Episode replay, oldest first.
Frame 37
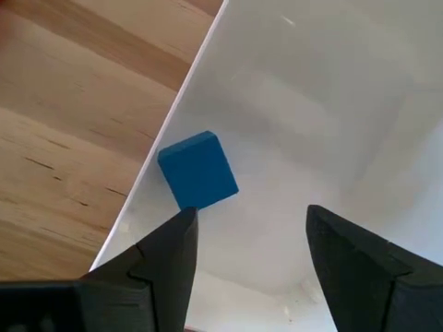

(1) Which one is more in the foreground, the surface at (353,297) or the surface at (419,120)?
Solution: The surface at (353,297).
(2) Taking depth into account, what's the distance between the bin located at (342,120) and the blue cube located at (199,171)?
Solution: 10 cm.
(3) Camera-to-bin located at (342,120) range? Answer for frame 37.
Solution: 19 cm.
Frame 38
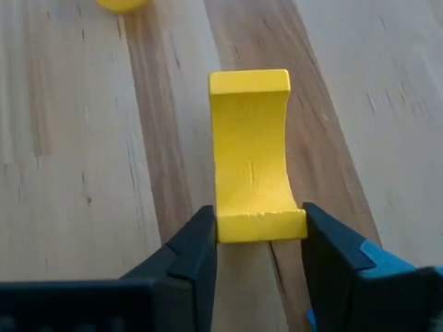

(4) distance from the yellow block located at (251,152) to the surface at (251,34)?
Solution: 7 cm.
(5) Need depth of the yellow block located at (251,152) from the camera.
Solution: 11 cm.
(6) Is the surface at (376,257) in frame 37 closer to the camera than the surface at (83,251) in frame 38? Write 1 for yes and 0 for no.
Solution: 1
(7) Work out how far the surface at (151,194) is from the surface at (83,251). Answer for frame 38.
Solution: 4 cm.
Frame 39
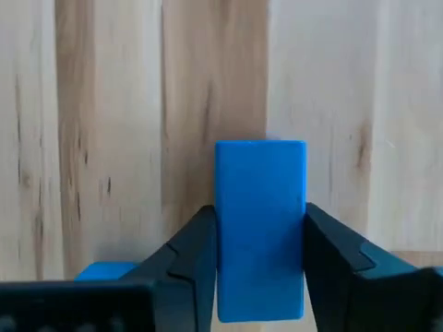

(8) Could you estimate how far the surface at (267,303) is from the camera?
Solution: 10 cm.
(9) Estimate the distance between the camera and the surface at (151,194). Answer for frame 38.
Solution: 14 cm.
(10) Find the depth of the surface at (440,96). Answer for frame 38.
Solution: 13 cm.
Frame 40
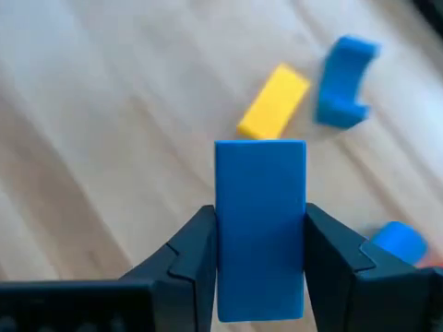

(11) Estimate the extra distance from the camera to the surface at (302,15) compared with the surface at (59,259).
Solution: 5 cm.
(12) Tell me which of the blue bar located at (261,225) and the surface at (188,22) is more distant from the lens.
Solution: The surface at (188,22).
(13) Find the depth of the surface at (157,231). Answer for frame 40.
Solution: 22 cm.
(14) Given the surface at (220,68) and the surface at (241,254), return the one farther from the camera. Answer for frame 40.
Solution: The surface at (220,68).
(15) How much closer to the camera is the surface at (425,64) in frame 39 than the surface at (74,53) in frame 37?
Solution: 3 cm.
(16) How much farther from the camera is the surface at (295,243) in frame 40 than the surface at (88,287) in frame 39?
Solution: 6 cm.
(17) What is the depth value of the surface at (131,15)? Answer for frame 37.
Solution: 16 cm.
